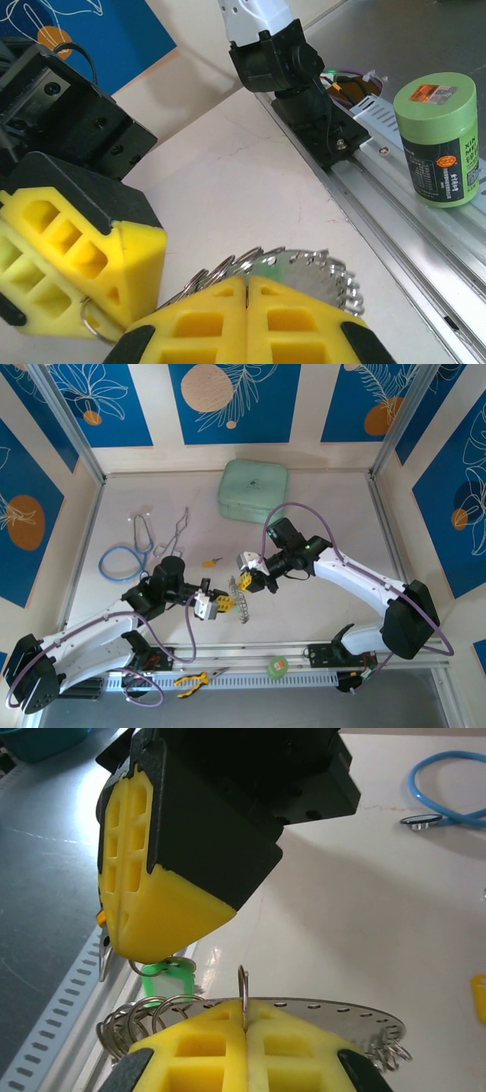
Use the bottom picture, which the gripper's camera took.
**I'd like the distance from the camera to the green key located at [169, 979]. Use centimeters. No need to be exact.**
Roughly 12 cm.

**I'd like the distance from the camera to the point at [400, 747]. Use centimeters. No need to be exact.**
Roughly 48 cm.

**I'd like the distance from the camera to the point at [54, 944]. Use centimeters. No need to be exact.**
Roughly 34 cm.

**I'd like the distance from the camera to the point at [451, 913]. Use centimeters. No need to be exact.**
Roughly 31 cm.

**I'd like the distance from the camera to the point at [96, 927]. Use centimeters. No need to be exact.**
Roughly 35 cm.

